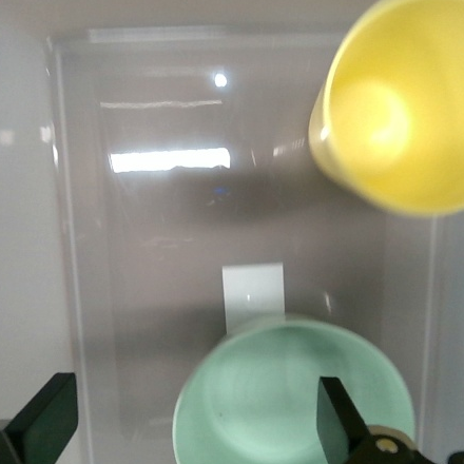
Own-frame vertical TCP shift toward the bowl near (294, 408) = Down
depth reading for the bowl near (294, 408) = 251 mm
